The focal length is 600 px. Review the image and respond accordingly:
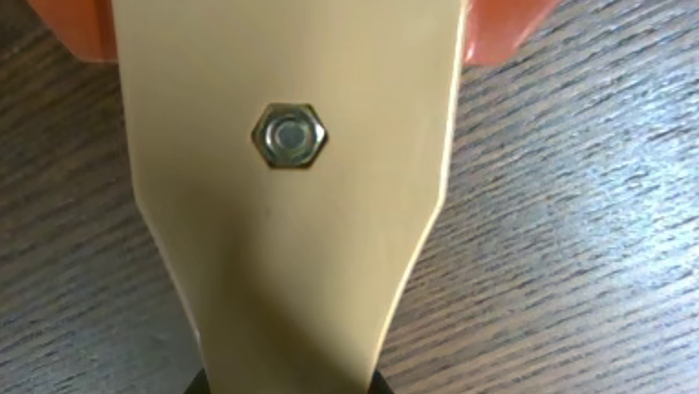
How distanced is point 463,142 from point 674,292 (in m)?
0.04

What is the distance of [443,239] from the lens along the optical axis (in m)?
0.09

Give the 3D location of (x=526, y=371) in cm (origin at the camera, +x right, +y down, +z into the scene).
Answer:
(2.8, 2.8, 9.8)

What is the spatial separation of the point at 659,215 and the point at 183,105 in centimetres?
6.7

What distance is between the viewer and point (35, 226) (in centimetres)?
8.0

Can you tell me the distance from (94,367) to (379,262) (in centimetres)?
5.3

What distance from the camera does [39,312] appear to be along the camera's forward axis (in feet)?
0.28

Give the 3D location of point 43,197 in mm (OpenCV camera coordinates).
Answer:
(-43, 0, 79)

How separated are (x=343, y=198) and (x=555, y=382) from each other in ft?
0.18

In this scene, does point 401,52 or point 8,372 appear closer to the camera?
point 401,52

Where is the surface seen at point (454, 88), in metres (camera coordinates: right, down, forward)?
(0.011, -0.011, 0.062)

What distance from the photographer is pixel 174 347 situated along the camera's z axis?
9.1 centimetres

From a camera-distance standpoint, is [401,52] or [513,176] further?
[513,176]

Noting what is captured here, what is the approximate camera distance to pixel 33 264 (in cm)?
8.3

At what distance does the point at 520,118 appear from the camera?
0.261 feet

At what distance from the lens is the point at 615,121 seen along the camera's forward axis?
0.08 metres

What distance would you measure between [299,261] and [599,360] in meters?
0.06

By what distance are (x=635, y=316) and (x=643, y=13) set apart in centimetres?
4.5

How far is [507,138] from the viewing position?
81mm

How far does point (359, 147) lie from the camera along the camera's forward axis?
0.207ft

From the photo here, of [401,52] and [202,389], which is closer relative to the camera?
[401,52]
